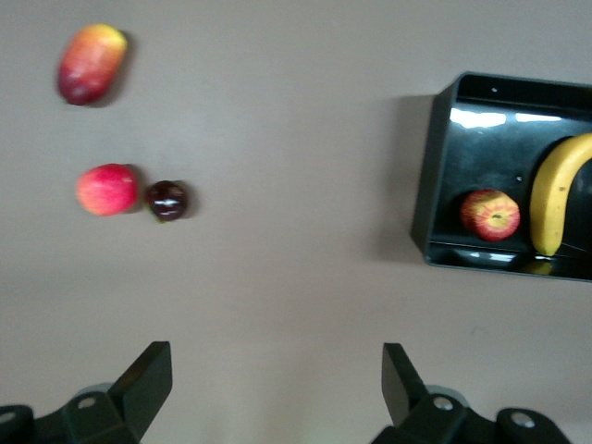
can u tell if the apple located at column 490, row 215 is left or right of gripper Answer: right
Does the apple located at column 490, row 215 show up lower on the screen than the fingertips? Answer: no
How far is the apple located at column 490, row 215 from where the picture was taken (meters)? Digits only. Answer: 0.490
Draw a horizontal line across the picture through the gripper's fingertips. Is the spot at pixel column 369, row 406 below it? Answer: yes
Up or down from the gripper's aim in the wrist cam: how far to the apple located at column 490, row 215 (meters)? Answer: up 0.048
